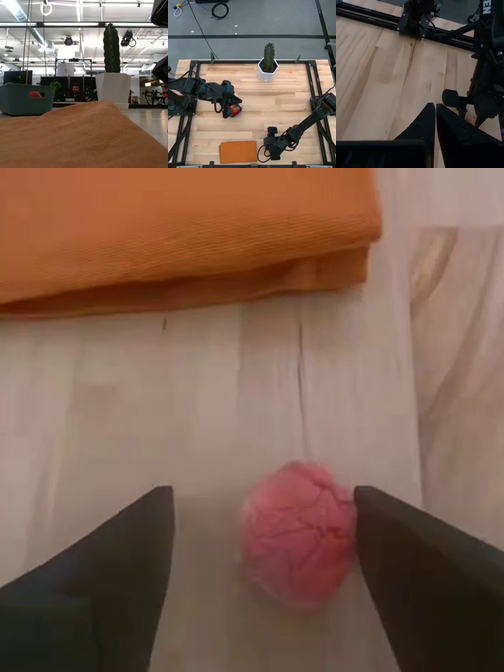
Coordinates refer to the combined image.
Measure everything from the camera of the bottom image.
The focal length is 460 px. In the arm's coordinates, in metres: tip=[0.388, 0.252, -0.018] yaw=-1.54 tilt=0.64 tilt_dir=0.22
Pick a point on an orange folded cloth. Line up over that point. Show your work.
Orange folded cloth: at (156, 231)
Where the gripper would land: (271, 501)
Error right in the image ~ -0.024 m
Error up in the image ~ 0.060 m
Image right, in the arm's axes = (cos(yaw), sin(yaw)) = (cos(-1.54), sin(-1.54)) = (0.031, -1.000)
Image up, in the arm's axes = (-sin(yaw), cos(yaw)) = (1.000, 0.031)
Move = error right * image right + error up * image up = -0.024 * (0.031, -1.000) + 0.060 * (1.000, 0.031) = (0.059, 0.026) m
Goal = tip + move = (0.388, 0.252) + (0.059, 0.026) = (0.447, 0.278) m
Distance to move = sqrt(0.059**2 + 0.026**2) = 0.064 m
Lined up before the move (within 0.02 m)? 0.064 >= 0.02, so no
